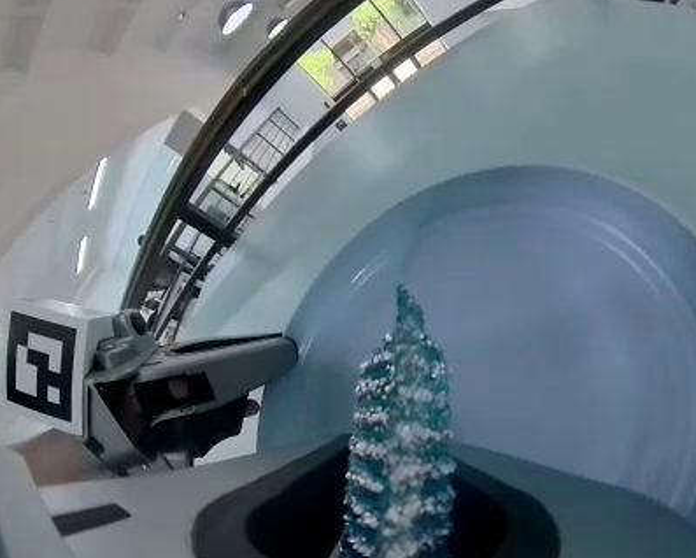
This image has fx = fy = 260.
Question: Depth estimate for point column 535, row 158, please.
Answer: Roughly 0.170 metres.

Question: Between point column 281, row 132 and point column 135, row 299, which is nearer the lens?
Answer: Point column 135, row 299.

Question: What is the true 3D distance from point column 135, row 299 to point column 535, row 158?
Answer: Roughly 1.505 metres.

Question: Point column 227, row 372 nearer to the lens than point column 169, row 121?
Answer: Yes.

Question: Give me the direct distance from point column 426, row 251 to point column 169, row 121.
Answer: Roughly 5.828 metres.

